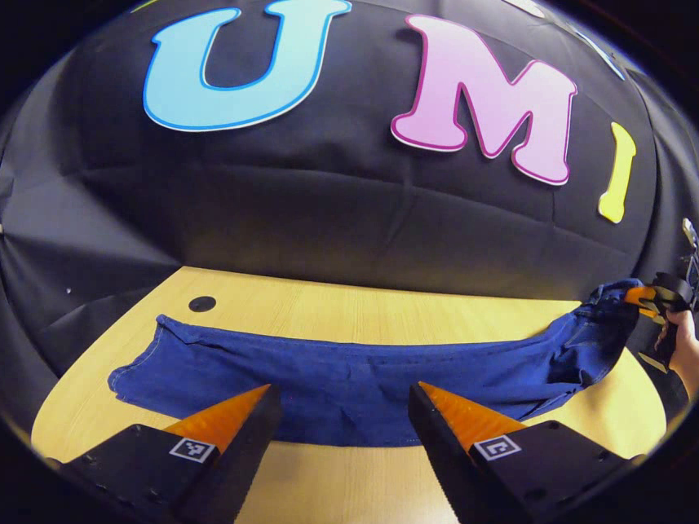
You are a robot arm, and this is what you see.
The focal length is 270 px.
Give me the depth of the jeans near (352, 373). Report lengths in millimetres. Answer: about 298 millimeters
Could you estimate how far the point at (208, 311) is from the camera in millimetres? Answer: about 385 millimeters
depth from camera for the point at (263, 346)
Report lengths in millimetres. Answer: about 310 millimeters
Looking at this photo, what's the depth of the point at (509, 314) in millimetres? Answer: about 469 millimeters
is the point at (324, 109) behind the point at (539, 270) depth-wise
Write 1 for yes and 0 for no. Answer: 0
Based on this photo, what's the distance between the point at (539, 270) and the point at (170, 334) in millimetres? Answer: about 688 millimeters
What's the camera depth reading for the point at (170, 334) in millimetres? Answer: about 307 millimeters
